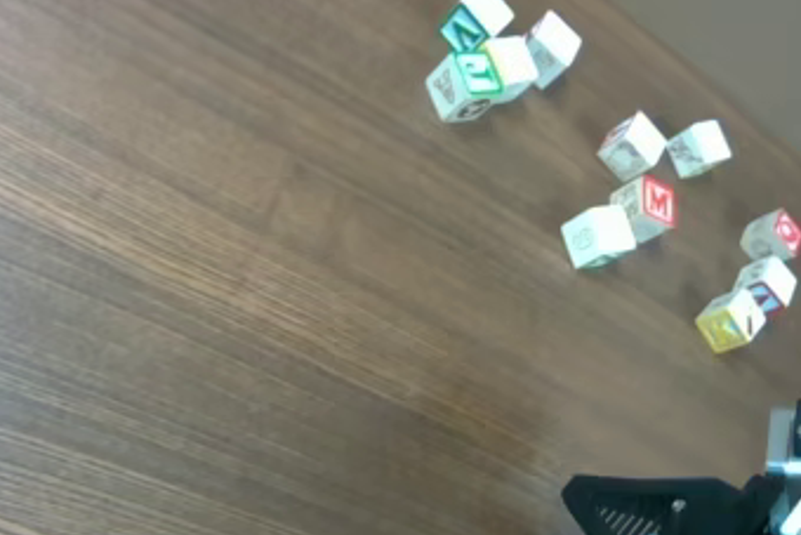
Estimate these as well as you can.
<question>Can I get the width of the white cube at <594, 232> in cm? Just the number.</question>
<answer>3.7</answer>
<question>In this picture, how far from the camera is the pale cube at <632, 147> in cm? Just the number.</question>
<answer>51.0</answer>
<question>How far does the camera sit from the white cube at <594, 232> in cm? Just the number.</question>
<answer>46.9</answer>
